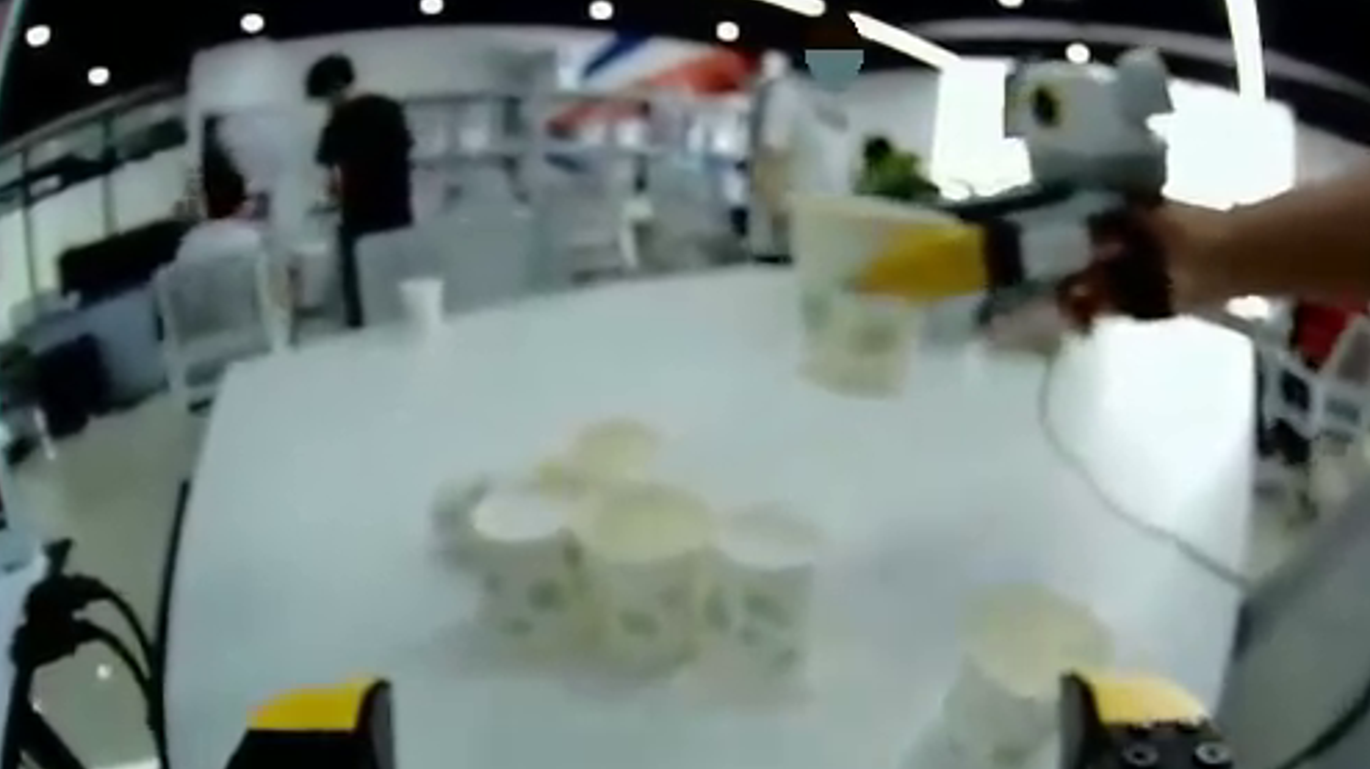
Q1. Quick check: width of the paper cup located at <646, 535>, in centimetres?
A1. 5.5 centimetres

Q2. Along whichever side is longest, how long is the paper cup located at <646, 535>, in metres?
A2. 0.102 metres

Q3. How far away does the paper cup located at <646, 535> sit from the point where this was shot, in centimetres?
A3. 28.6 centimetres

